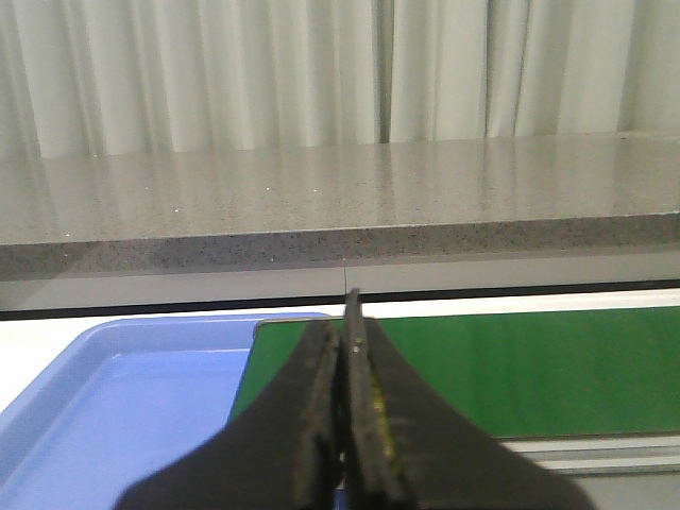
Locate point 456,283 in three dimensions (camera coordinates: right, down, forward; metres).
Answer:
(0.138, 0.062, 0.623)

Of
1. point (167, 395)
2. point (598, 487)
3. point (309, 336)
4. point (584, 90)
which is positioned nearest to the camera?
point (309, 336)

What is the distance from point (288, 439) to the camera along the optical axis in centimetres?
7.1

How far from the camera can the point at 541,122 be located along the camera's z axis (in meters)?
1.101

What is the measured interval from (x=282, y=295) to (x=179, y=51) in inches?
25.07

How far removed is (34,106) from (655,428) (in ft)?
3.819

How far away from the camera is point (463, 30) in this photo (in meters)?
1.021

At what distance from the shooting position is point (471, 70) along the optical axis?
3.458 ft

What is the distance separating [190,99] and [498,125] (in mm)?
643

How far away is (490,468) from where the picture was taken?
0.212 ft

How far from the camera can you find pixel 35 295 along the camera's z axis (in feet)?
2.064

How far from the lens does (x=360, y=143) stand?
44.16 inches

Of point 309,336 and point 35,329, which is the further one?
point 35,329

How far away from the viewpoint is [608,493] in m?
0.330

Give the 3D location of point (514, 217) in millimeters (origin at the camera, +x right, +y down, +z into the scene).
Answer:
(201, -16, 605)

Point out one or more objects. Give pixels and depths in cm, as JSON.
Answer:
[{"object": "green belt", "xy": [531, 372], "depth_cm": 36.0}, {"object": "blue tray", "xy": [118, 414], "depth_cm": 44.5}]

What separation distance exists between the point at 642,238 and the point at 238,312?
0.474 m

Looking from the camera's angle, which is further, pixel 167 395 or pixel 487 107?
pixel 487 107
